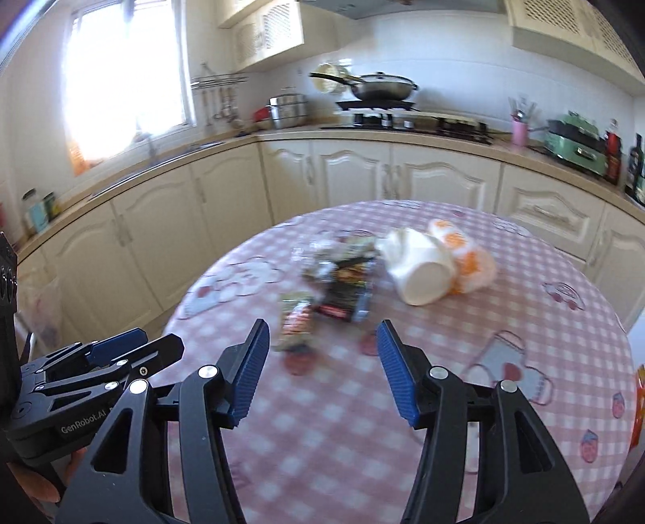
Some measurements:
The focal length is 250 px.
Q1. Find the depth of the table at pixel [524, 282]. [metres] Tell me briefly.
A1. Somewhere near 0.226 meters.

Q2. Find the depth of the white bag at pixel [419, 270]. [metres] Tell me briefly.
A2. Somewhere near 0.200 meters.

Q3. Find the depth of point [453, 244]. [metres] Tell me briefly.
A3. Somewhere near 0.234 meters.

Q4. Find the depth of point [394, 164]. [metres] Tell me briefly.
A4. Somewhere near 0.842 meters.

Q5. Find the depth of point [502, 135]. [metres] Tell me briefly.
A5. Somewhere near 0.858 meters.

